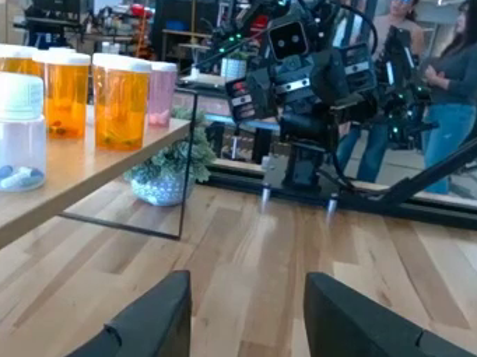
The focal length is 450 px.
Must the jaws be moved left so they line up with the pink bottle located at 162,79? Return JSON. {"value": true}
Along the tool's pointing axis, how far past the tip is the pink bottle located at 162,79 (centimeters)? Return JSON. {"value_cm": 38.8}
Camera frame question: should the TCP go up or down to point at the pink bottle located at 162,79? Return JSON. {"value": "up"}
How would the gripper need to translate, in its own coordinates, for its tips to touch the white cap located at 10,90 (centimeters)? Return JSON. Use signs: + is left and down and forward. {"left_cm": 11.6, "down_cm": -3.6, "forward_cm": 14.5}
